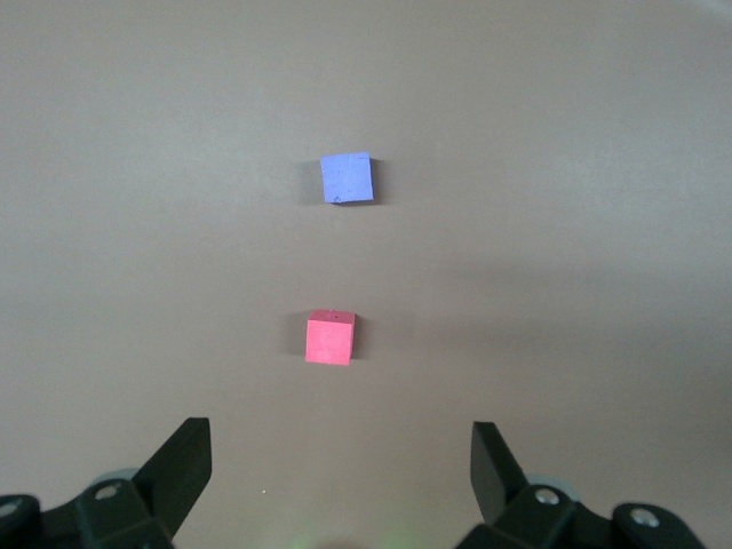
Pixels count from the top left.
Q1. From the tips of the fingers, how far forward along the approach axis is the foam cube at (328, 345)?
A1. 42.8 cm

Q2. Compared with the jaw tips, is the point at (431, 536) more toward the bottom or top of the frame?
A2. Bottom

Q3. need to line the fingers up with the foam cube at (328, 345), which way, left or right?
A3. Left

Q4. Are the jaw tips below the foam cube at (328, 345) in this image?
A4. Yes

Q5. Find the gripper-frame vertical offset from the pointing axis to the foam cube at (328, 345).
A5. Down: 6.5 cm

